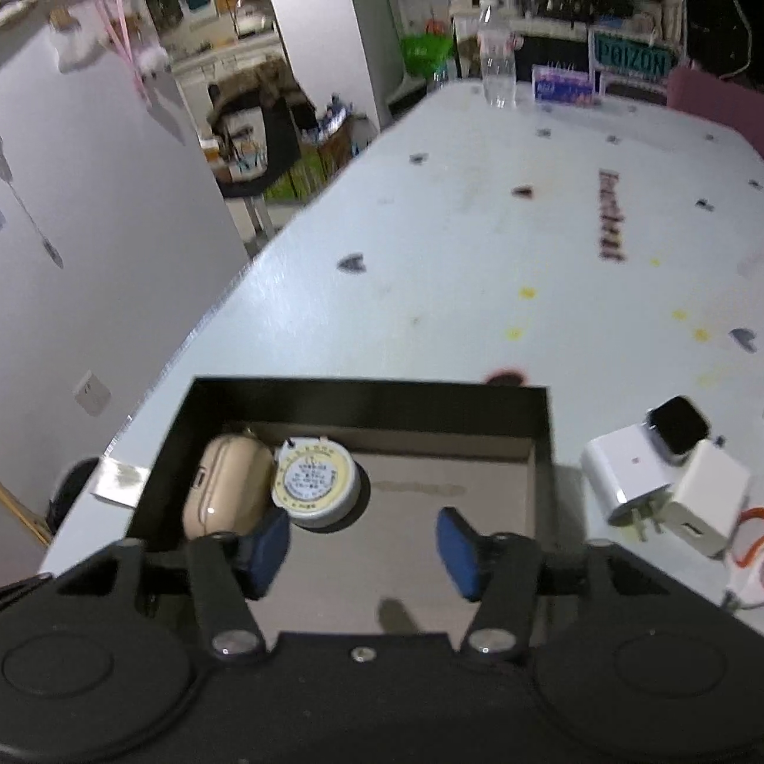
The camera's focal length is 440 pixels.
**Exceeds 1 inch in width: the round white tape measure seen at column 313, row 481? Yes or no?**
Yes.

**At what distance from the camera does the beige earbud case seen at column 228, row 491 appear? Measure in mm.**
226 millimeters.

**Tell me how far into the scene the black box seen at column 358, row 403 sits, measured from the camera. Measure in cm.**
23.4 centimeters.

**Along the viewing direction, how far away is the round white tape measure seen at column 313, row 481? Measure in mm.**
245 millimeters.

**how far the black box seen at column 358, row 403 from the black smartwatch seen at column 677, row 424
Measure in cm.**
20.3 centimeters.

